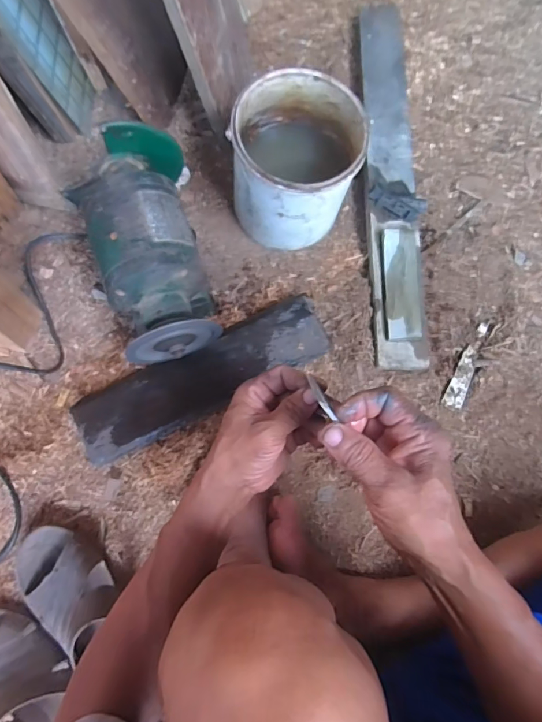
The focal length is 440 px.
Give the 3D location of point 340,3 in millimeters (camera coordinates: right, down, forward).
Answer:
(131, -673, 831)

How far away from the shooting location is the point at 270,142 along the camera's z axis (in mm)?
689

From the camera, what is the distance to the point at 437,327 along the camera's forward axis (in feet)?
2.333

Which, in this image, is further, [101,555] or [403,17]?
[403,17]

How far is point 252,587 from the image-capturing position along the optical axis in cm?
25.2

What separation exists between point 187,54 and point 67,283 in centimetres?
37.2

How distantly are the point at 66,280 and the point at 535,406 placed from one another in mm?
753

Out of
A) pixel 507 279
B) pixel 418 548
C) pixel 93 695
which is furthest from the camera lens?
pixel 507 279

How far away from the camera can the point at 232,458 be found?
385 mm

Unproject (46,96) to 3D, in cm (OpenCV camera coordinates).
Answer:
(-34.6, -40.8, 68.1)

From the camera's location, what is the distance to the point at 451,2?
0.829m

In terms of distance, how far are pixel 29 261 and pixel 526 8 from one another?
1028 mm

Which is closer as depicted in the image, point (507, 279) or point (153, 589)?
point (153, 589)

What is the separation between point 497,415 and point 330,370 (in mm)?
263

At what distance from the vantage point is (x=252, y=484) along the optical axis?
40.2cm

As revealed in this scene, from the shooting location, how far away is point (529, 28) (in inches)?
33.43

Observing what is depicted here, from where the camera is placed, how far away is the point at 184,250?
53.8cm

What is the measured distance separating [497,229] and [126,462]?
71.2 centimetres

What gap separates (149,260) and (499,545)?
55.3 cm

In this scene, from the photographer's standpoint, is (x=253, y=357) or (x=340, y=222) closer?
(x=253, y=357)

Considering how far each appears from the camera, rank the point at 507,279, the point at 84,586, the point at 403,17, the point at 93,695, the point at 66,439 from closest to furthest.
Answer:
the point at 93,695 → the point at 84,586 → the point at 66,439 → the point at 507,279 → the point at 403,17

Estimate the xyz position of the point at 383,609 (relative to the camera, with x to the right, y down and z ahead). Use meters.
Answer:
(0.142, 0.314, 0.558)

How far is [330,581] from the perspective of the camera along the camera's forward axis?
1.892ft
